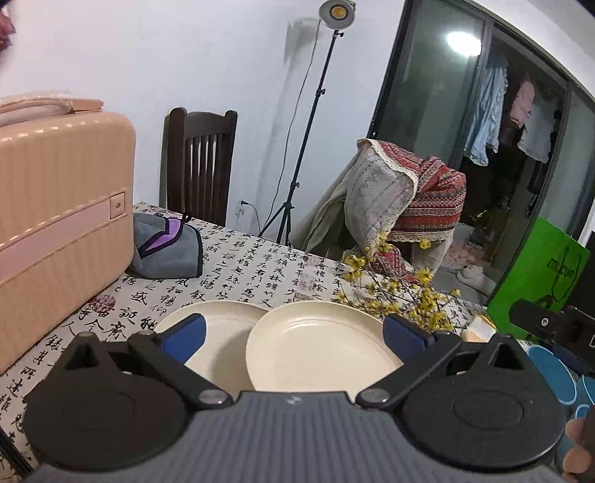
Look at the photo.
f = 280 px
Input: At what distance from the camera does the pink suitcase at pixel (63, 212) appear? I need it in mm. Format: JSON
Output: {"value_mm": 217}
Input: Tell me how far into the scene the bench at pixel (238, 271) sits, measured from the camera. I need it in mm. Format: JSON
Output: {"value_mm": 479}
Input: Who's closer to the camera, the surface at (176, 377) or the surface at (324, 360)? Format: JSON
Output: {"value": "surface at (176, 377)"}
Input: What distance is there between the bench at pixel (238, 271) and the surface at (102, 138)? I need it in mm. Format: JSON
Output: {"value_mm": 314}
